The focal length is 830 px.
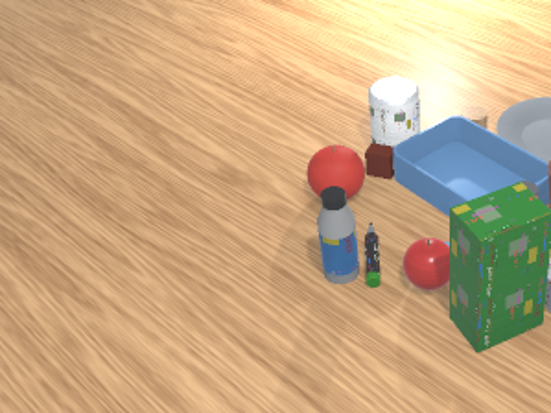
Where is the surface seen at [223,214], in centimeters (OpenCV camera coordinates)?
(-7.0, 1.1, 118.0)

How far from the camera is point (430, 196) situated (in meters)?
1.13

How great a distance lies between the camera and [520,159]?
3.728ft

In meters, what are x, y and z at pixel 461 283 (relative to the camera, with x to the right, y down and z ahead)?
(0.205, 0.085, 0.901)

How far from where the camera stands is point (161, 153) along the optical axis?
1.32 meters

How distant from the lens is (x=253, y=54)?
1530mm

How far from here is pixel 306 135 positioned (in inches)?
51.43

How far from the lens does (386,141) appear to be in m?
1.20

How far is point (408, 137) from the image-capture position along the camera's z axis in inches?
46.84

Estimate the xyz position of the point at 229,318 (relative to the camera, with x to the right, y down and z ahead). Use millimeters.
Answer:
(-54, 134, 1025)

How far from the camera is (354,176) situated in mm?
1126

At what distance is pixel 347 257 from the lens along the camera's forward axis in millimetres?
1016
